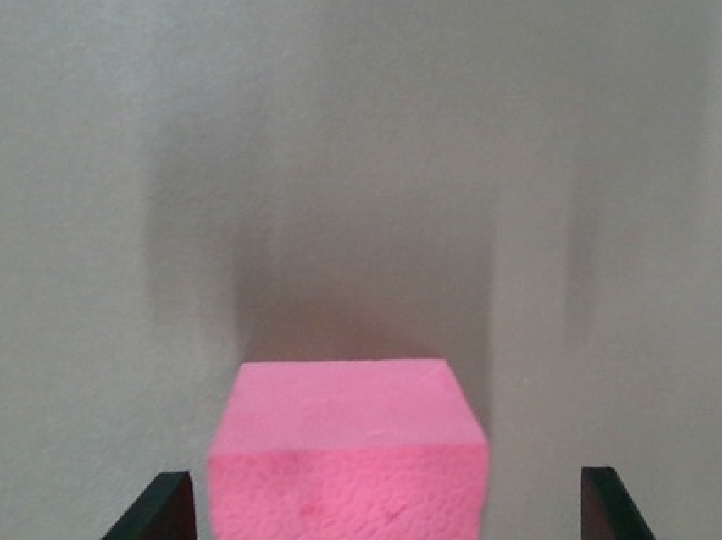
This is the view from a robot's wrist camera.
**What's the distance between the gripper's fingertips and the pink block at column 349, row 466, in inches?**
Approx. 1.3 inches

